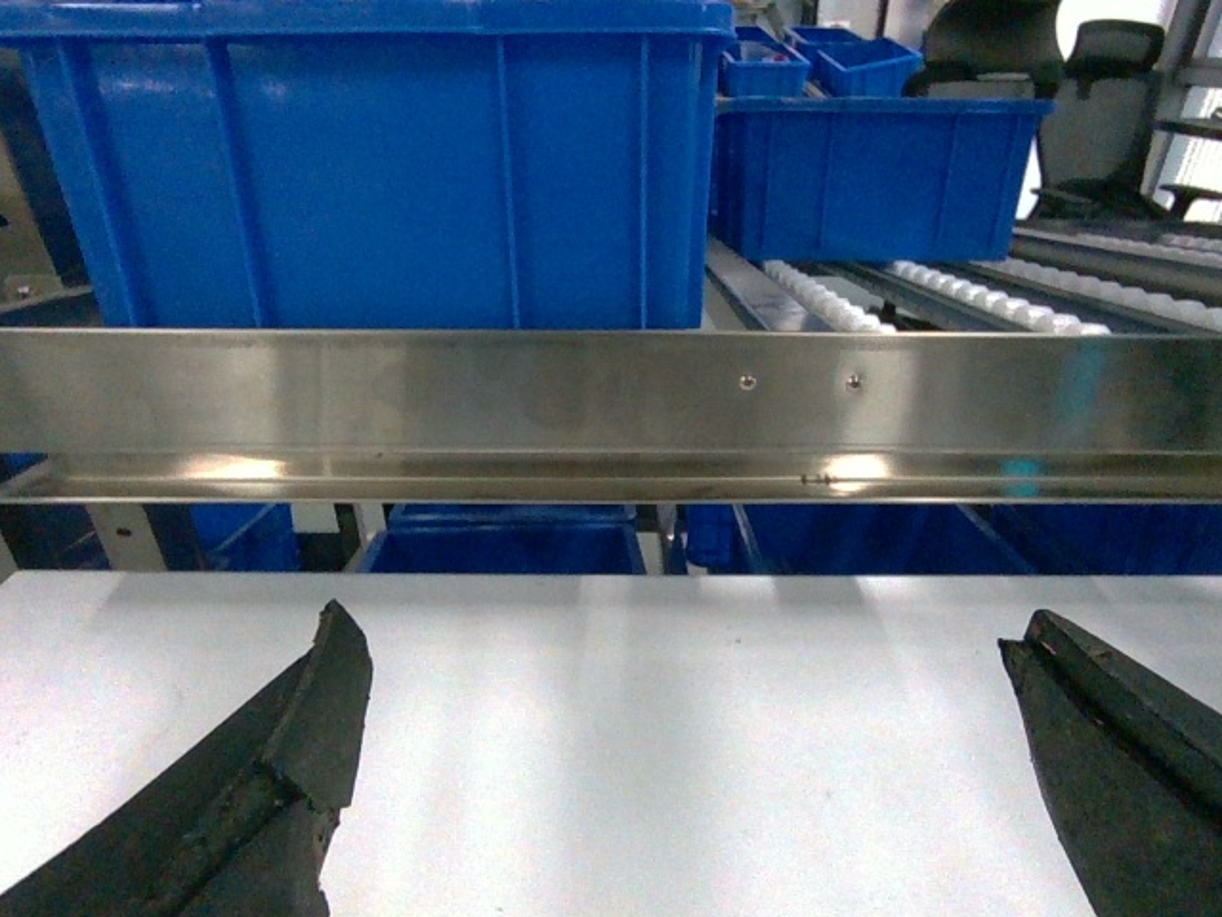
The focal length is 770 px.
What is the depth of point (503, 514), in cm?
107.8
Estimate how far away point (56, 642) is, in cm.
45.9
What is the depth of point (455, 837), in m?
0.356
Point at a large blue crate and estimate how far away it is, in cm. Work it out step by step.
Location: (312, 163)
Endpoints: (56, 164), (707, 164)
Size in pixels = 707 − 56 = 651 px
Actual size ≈ 32.5 cm
Distance from the camera = focal length × actual size / size in pixels = 770 × 32.5 / 651 = 38.4 cm
